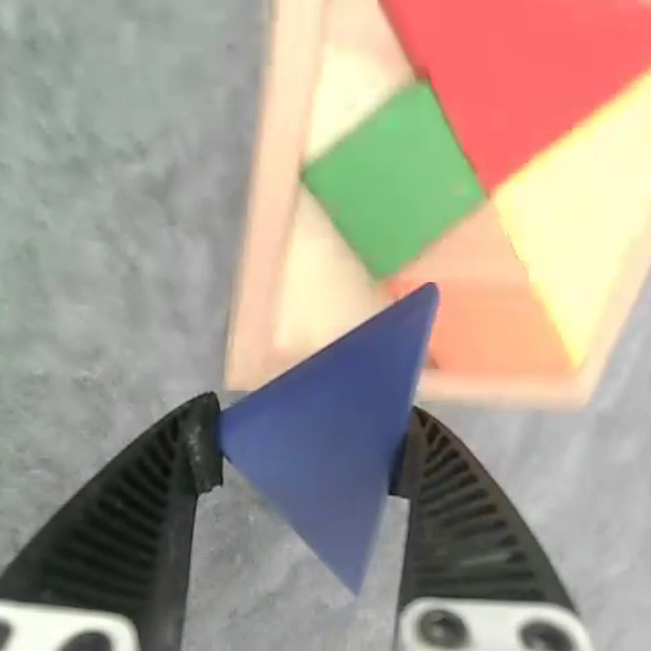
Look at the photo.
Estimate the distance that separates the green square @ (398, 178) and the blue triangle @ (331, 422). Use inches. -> about 2.7 inches
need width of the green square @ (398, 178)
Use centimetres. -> about 3.7 centimetres
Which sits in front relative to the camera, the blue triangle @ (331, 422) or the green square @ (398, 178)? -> the blue triangle
